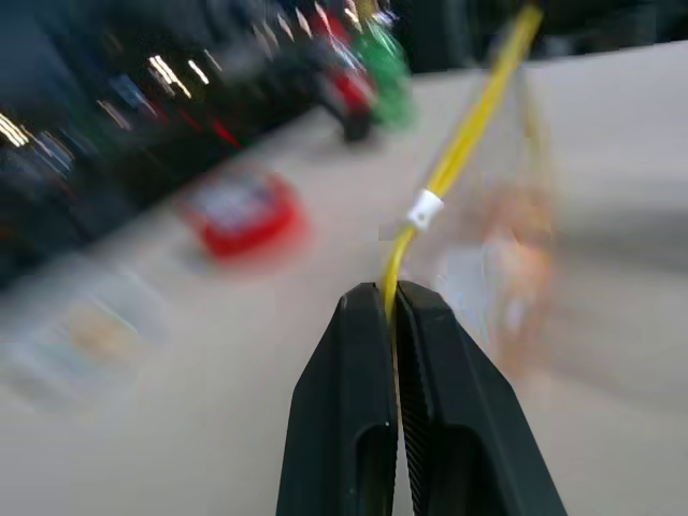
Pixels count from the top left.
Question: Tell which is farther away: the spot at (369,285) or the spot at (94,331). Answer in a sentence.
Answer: Comparing the spot at (369,285) with the spot at (94,331), the object at greater depth is the spot at (94,331).

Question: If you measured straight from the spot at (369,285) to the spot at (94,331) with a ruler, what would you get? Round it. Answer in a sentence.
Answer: Taking depth into account, the spot at (369,285) and the spot at (94,331) are 0.40 m apart.

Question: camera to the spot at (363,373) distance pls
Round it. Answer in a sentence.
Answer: The camera is separated from the spot at (363,373) by 0.06 m.

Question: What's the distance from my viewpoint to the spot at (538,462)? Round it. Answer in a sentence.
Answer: Measured from the camera, the spot at (538,462) is 0.06 m away.

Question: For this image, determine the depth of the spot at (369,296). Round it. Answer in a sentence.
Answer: The spot at (369,296) has a depth from the camera of 0.08 m.

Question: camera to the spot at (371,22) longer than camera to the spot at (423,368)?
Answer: Yes

